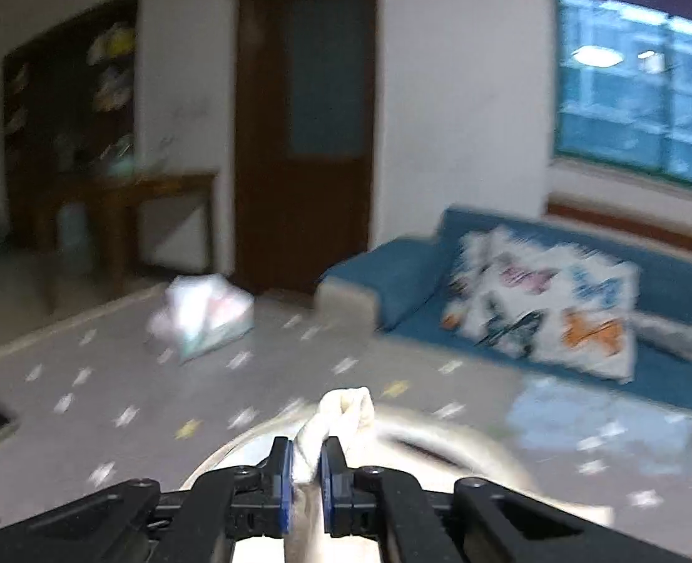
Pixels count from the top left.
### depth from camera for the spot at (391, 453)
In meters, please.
0.428

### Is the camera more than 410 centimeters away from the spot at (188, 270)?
no

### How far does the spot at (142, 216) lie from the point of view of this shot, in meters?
2.837

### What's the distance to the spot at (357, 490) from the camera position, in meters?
0.094

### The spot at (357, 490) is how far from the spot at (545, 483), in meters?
0.379

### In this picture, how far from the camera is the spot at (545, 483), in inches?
15.3

